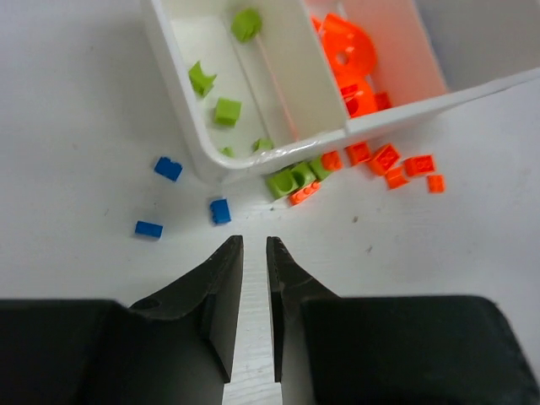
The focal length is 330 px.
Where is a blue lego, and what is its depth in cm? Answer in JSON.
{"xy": [170, 169], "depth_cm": 21.6}
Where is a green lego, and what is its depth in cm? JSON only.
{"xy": [246, 25], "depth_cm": 24.0}
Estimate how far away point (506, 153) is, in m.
0.338
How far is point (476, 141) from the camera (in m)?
0.326
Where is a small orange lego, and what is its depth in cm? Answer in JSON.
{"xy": [386, 156], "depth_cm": 26.8}
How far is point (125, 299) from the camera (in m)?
0.202
